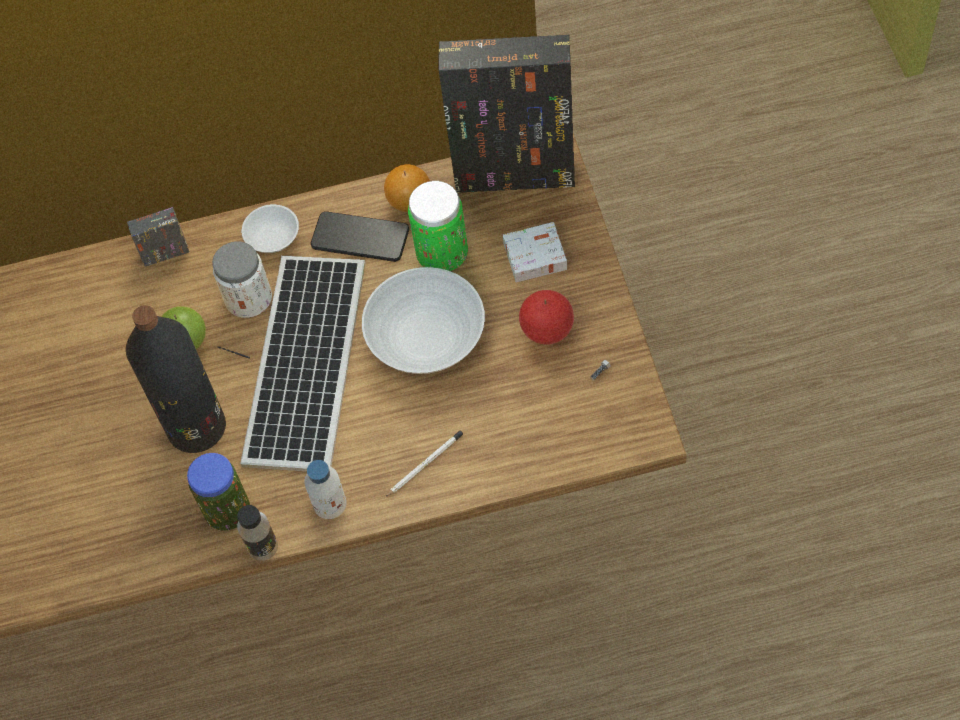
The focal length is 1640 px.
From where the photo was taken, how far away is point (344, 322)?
8.043 ft

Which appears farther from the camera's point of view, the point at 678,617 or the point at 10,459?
the point at 678,617

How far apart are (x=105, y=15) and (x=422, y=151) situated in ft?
2.260

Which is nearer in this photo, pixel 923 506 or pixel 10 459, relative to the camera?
pixel 10 459

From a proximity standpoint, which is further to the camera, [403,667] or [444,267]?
[403,667]

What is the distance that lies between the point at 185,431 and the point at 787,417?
4.480ft

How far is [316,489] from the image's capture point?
223.9 centimetres

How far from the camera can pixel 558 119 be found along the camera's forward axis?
242.0 centimetres

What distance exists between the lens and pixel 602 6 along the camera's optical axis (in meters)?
3.790

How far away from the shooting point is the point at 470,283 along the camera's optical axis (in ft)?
8.171

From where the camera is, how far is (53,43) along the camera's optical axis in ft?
8.411

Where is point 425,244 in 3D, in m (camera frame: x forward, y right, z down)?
(2.438, -0.081, -0.172)

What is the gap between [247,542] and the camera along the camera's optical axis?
7.334 ft

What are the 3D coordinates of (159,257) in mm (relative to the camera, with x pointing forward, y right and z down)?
(2540, -496, -159)

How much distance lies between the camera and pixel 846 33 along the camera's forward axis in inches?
145.63

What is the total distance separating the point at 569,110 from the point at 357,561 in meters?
1.113

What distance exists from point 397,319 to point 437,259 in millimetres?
108
